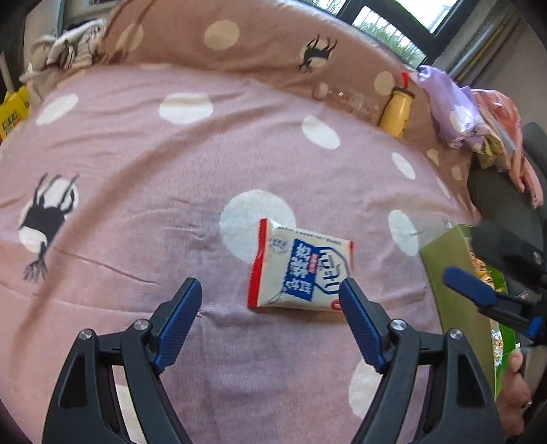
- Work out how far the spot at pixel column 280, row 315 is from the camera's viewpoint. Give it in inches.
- Around 5.7in.
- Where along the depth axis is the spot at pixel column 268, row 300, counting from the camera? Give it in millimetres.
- Around 142mm.
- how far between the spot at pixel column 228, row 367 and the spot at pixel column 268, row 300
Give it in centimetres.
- Around 5.4cm.
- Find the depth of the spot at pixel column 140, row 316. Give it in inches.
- Around 4.3in.
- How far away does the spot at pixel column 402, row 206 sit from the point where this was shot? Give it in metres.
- Around 0.282m.
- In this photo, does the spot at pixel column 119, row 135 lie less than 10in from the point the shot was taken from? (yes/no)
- Yes.
